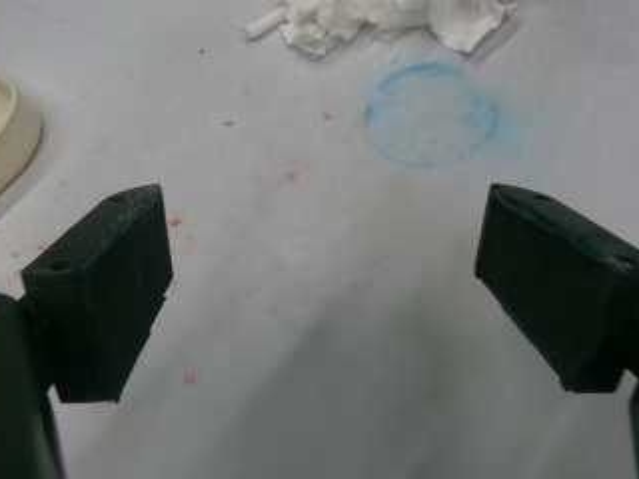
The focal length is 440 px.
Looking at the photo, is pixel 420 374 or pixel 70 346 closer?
pixel 70 346

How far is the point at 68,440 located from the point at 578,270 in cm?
14.1

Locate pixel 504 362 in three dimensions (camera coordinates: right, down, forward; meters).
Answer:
(0.046, 0.031, 0.110)

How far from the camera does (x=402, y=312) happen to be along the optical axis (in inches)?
4.82

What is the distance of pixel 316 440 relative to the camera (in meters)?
0.11

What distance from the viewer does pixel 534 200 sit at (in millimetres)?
92

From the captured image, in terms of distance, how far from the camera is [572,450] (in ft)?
0.32

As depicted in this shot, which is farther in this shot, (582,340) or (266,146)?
(266,146)

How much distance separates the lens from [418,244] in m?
0.13

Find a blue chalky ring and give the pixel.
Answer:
(432, 114)

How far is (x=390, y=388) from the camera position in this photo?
11.3 cm

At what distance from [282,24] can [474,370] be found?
17.1 cm

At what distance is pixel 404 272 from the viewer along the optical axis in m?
0.13

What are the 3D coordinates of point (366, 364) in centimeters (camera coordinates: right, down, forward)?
(1.3, 3.4, 11.8)

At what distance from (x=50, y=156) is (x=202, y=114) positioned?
3.04 inches

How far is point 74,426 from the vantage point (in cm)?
12.8

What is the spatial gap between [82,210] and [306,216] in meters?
0.10

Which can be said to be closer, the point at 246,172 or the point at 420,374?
the point at 420,374
